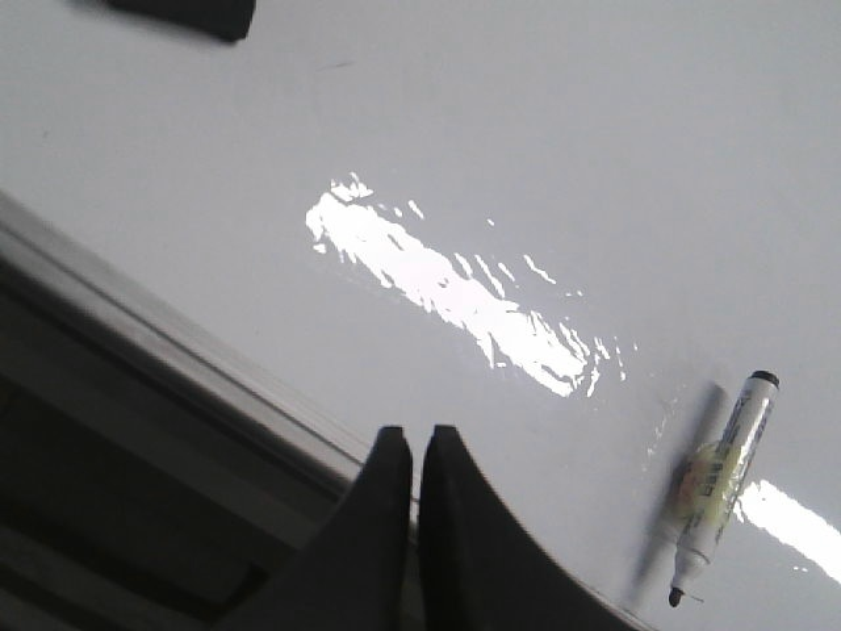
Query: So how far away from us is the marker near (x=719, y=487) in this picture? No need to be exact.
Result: ~31 centimeters
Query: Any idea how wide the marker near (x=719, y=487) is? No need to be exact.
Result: ~2 centimeters
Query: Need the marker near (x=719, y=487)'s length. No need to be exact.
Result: ~13 centimeters
